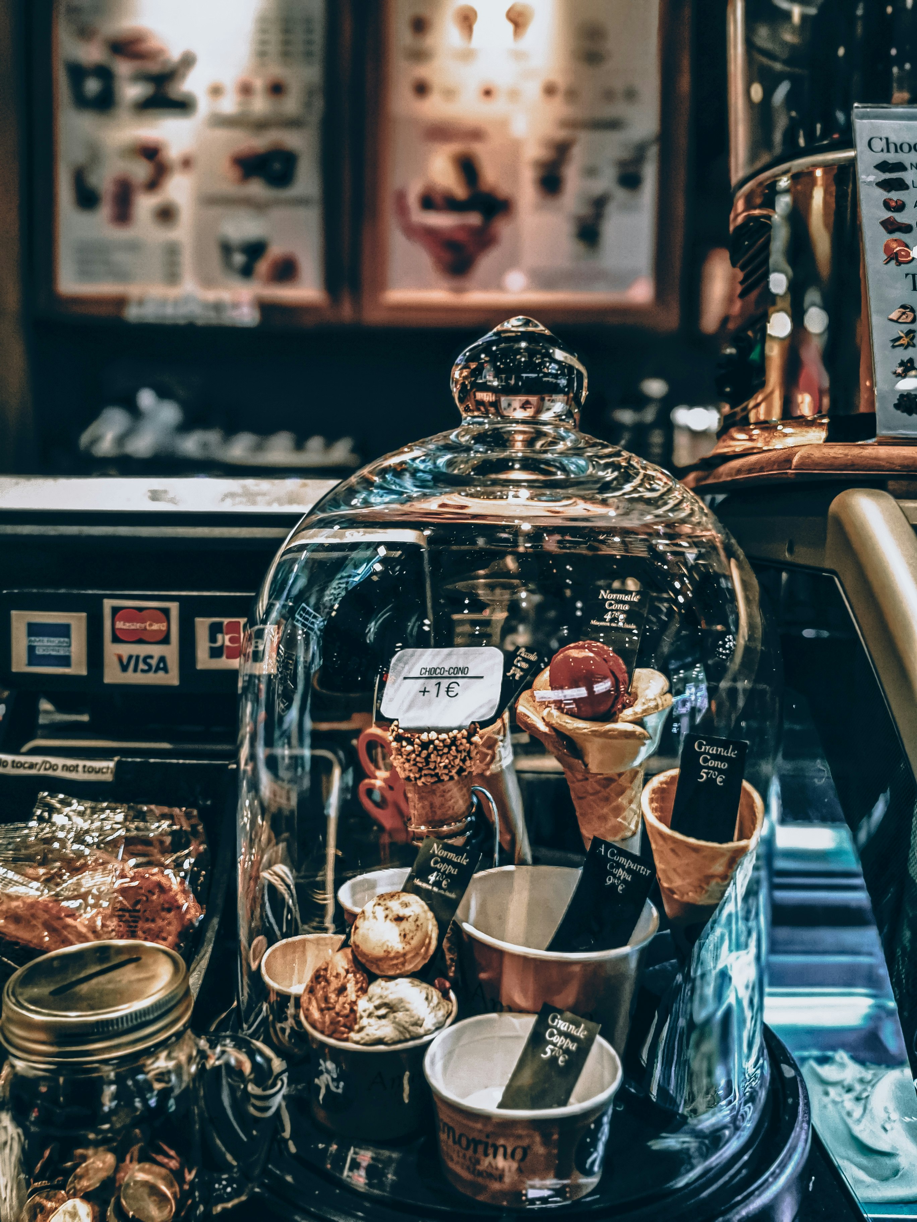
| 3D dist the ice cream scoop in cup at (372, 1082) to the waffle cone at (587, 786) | 19 centimeters |
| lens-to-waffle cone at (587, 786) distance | 60 centimeters |
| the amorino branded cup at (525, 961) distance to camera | 52 centimeters |
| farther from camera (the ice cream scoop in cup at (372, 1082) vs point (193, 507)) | point (193, 507) |
